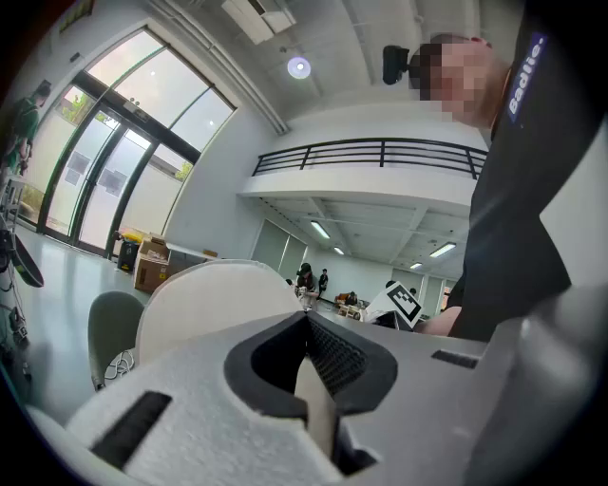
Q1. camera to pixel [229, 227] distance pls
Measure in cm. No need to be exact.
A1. Roughly 329 cm.

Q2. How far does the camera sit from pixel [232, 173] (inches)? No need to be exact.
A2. Roughly 118 in.

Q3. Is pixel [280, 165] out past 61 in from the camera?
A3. Yes.

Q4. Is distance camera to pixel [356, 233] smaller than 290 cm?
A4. No.

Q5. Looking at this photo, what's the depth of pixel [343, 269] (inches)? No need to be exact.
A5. Roughly 246 in.

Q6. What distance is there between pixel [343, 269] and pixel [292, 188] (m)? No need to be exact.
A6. Roughly 4.80 m.

